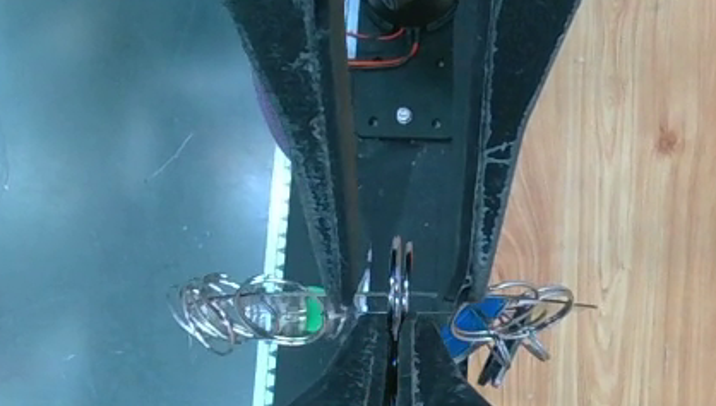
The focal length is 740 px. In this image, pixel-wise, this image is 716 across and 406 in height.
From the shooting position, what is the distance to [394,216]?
46.4 centimetres

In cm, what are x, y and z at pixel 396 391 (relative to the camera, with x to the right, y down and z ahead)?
(0.6, 2.7, 10.2)

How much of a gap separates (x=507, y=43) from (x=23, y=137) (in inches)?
19.21

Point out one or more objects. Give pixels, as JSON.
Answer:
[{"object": "keys", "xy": [507, 319]}]

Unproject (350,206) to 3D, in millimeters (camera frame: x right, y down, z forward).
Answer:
(-1, 1, 122)

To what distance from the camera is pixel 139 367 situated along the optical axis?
0.474 metres

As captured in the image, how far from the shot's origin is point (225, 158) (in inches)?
19.34

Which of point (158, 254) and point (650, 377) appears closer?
point (650, 377)

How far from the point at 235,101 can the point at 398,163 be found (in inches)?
4.65

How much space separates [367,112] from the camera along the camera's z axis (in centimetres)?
47.4

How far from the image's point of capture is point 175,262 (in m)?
0.483

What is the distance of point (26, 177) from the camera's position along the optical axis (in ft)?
1.685

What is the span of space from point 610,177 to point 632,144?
0.025 m

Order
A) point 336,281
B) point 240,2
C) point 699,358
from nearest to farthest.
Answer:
point 240,2 → point 336,281 → point 699,358

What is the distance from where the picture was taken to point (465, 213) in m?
0.121

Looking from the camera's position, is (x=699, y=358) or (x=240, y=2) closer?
(x=240, y=2)

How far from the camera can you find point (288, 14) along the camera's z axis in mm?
101

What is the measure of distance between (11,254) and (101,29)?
0.166m
